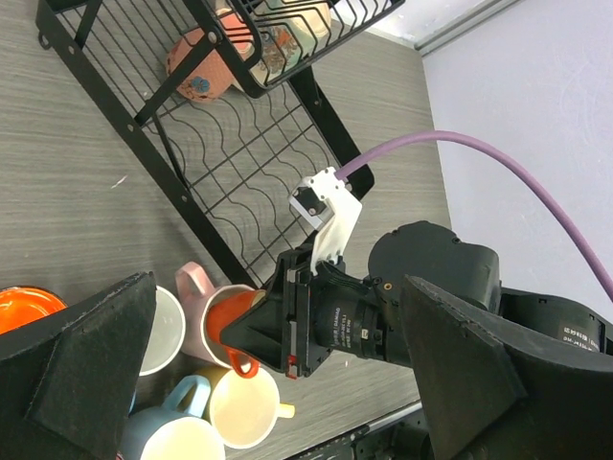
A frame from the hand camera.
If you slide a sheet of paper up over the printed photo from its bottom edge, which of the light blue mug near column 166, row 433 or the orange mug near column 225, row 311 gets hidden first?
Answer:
the light blue mug
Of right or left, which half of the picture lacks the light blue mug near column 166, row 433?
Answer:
right
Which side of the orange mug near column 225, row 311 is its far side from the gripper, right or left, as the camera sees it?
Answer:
left
